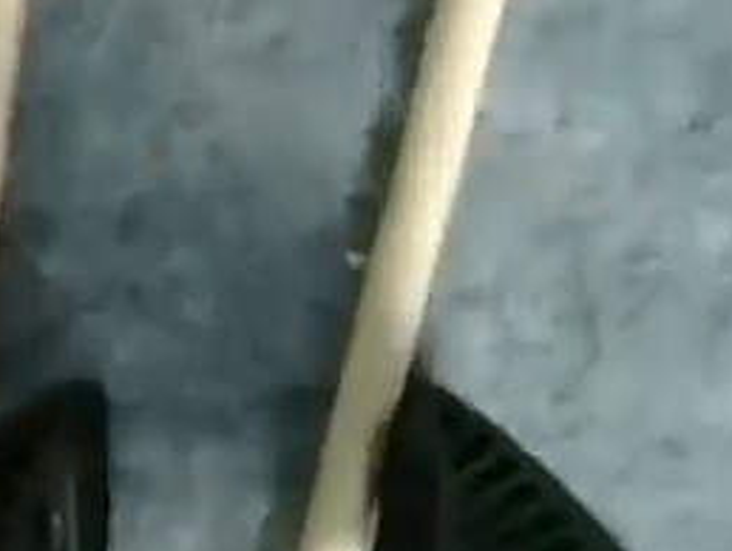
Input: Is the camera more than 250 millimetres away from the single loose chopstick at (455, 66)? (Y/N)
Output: N.
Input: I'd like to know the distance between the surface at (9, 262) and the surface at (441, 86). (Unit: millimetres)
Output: 42 millimetres.
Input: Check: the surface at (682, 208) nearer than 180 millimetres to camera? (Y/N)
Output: Y.
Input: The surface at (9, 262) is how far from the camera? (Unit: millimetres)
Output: 113 millimetres.
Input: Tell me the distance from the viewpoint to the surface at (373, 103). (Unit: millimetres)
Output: 115 millimetres.
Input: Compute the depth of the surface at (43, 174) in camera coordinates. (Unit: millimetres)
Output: 112 millimetres.
